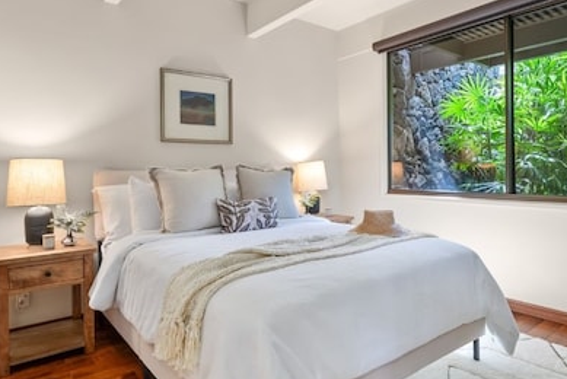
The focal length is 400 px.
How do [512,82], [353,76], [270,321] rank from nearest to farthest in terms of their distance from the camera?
[270,321] → [512,82] → [353,76]

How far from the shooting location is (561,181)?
2.84 meters

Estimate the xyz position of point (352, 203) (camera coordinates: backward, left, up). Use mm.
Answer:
(-4617, -819, -157)

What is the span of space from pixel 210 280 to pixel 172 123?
2165mm

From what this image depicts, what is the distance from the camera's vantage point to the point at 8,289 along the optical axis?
2.48m

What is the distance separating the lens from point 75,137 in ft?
10.2

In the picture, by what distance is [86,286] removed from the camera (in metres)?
2.71

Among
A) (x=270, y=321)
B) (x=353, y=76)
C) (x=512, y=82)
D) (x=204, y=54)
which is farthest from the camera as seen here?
(x=353, y=76)

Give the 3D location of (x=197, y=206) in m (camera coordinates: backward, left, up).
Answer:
(-2.85, 0.58, -0.11)

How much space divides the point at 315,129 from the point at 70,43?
2423 mm

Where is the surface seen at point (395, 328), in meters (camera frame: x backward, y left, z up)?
(-1.75, -0.50, -0.61)

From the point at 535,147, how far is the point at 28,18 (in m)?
3.90

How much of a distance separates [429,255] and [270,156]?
241cm

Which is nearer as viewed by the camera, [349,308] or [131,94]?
[349,308]

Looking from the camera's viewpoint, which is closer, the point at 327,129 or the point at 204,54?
the point at 204,54

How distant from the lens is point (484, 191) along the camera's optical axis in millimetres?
3342

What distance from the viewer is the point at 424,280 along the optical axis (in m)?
1.88

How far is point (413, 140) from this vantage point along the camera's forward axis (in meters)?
4.02

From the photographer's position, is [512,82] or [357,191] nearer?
[512,82]

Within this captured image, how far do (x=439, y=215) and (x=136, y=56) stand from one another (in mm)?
2999

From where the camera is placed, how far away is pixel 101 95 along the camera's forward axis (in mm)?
3220

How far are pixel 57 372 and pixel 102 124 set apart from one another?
68.1 inches

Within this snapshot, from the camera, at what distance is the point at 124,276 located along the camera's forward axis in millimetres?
2410
